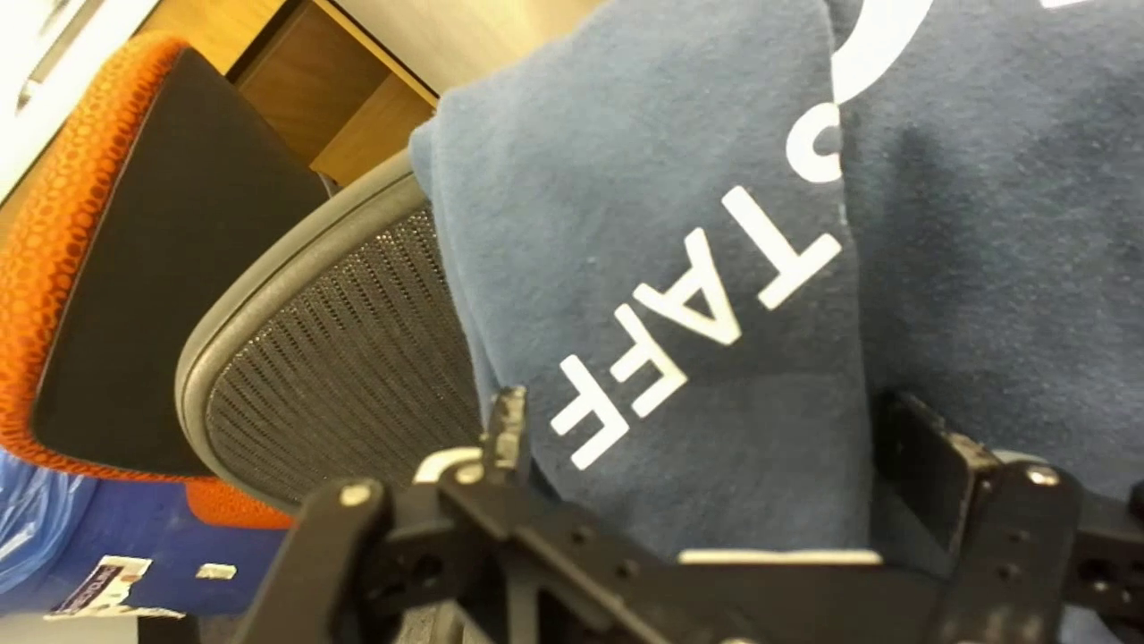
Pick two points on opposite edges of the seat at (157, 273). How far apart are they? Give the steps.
True size ≈ 47.7 cm
Endpoints: (132, 478), (186, 42)
Apparent size = sqrt((186 - 132)^2 + (478 - 42)^2) = 439 px
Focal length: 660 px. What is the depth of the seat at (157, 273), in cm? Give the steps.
Distance = focal length * true size / apparent size = 660 * 47.7 / 439 = 71.7 cm
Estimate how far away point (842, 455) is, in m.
0.145
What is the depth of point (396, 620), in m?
0.113
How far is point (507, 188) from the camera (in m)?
0.176
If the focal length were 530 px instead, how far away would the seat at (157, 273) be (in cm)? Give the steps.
Distance = focal length * true size / apparent size = 530 * 47.7 / 439 = 57.6 cm
